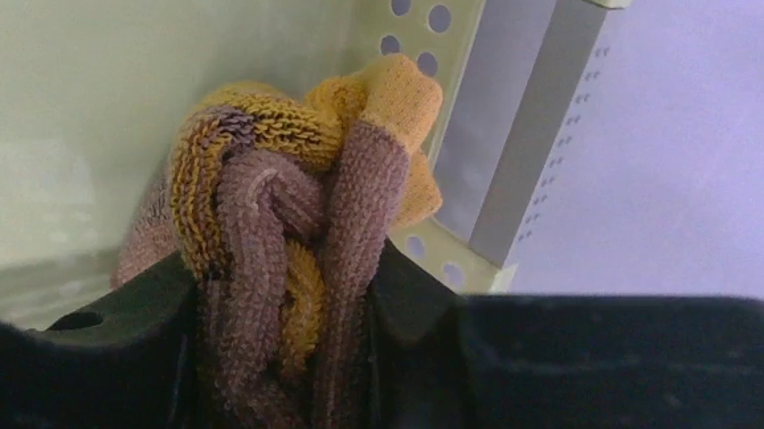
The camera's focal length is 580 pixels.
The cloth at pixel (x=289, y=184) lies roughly 5.4 cm from the fingertips.
